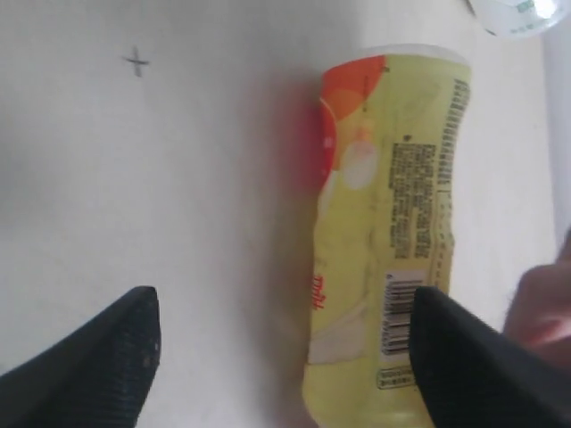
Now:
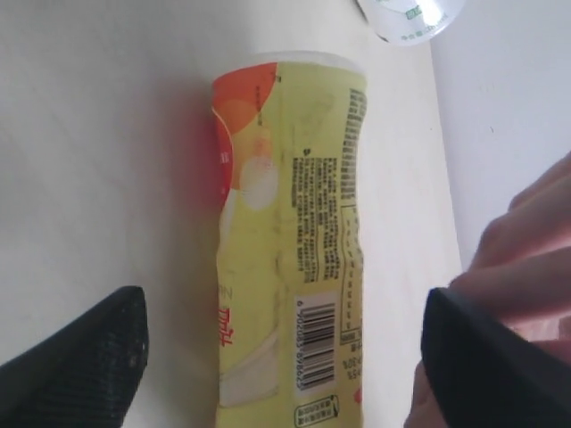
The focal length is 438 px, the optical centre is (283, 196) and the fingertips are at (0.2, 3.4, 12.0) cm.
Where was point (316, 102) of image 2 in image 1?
[421, 91]
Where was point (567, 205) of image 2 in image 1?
out of view
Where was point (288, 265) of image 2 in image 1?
[380, 241]
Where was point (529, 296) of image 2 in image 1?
out of view
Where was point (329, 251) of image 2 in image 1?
[421, 232]
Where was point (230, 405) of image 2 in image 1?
[317, 363]
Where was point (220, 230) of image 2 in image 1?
[319, 207]
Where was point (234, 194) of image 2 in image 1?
[334, 175]
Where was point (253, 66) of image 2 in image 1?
[363, 58]
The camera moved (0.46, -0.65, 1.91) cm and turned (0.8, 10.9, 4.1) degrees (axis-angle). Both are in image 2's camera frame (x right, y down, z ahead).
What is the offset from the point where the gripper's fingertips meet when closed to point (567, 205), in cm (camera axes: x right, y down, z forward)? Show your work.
Match in image 1: out of view, so can't triangulate
Estimated depth: about 10.9 cm
Right of the camera = (x - centre x) * depth / focal length = (567 - 283) * 10.9 / 438 = 7.1 cm
Down from the camera = (y - centre y) * depth / focal length = (205 - 196) * 10.9 / 438 = 0.2 cm
Offset = (right, down, depth) - fingertips = (7.1, 0.2, 10.9) - (0.2, 3.4, 12.0) = (6.9, -3.2, -1.1) cm
Is that point where the fingertips would close? no
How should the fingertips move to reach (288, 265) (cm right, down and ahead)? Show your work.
Match in image 1: (380, 241)
Lens distortion: small
With the camera's turn undone = (380, 241) rotated by (-0.8, -10.9, -4.1) degrees = (298, 242)
Parallax in y = 242 - 265 = -23 px
Pixels from centre = 242 - 196 = 46 px
Depth = (focal length * move down - pixels from centre * move ahead) / parallax = (438 * (-0.65) - 46 * 1.91) / (-23) = (-284.7 - 87.86) / (-23) = -372.56 / (-23) = 16.2 cm
Right of the camera = (x - centre x) * depth / focal length = (288 - 283) * 16.2 / 438 = 0.2 cm
Down from the camera = (y - centre y) * depth / focal length = (265 - 196) * 16.2 / 438 = 2.6 cm
Offset = (right, down, depth) - fingertips = (0.2, 2.6, 16.2) - (0.2, 3.4, 12.0) = (0.0, -0.8, 4.2) cm
Is that point where the fingertips would close? no
